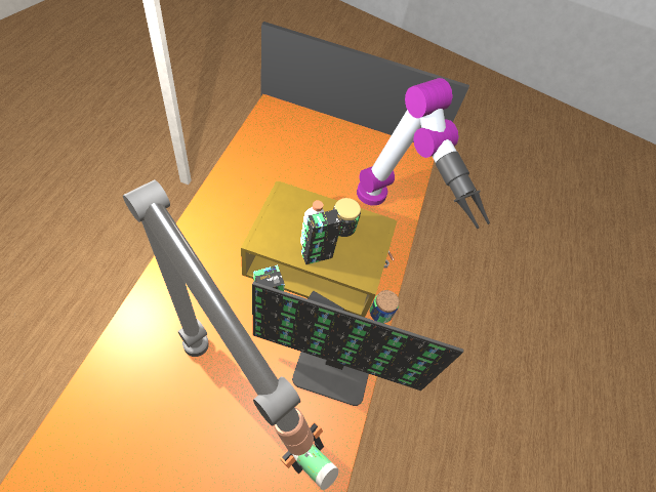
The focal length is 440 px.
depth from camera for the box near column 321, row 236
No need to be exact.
4 feet
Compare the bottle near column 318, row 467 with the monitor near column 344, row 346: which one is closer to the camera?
the bottle
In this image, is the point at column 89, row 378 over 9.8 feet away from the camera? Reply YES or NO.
NO
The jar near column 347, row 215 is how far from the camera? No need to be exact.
4 feet
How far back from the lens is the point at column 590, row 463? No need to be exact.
7 feet
